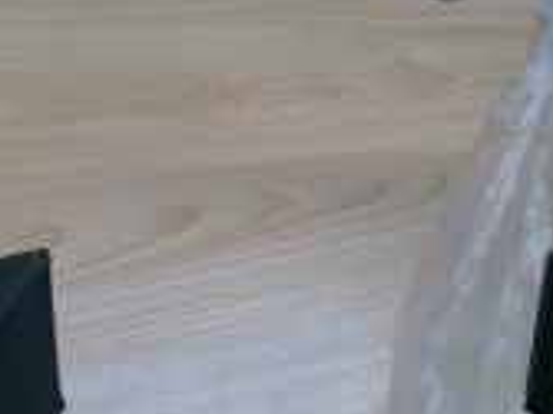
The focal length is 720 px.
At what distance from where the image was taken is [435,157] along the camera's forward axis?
0.32 meters

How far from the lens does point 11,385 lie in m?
0.08

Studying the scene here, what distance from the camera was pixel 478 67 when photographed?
0.39 meters

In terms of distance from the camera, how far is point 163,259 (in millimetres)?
239

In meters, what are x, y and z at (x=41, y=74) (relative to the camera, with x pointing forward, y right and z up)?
(0.279, -0.092, 0.051)

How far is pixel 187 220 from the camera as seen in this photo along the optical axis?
0.25 metres

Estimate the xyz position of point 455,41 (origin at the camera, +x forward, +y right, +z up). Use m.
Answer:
(0.397, 0.094, 0.087)

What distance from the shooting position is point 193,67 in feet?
1.02

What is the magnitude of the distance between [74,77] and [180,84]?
44mm

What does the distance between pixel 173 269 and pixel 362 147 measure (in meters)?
0.11

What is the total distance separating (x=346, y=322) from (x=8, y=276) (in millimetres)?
169

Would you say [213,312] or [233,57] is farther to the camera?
[233,57]

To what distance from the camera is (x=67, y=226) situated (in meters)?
0.23

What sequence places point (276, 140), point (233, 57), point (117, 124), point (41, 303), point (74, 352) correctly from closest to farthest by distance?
point (41, 303) < point (74, 352) < point (117, 124) < point (276, 140) < point (233, 57)

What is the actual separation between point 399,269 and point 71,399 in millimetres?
131

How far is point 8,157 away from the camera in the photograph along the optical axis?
246mm

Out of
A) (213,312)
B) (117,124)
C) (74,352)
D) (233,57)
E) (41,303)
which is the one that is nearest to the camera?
(41,303)

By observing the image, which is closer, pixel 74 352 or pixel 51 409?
pixel 51 409

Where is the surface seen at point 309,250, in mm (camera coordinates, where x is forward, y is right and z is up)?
(263, 12, -16)

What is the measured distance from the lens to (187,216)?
25.4 cm

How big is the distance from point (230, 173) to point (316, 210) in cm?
3.6

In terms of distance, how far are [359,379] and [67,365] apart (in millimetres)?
93
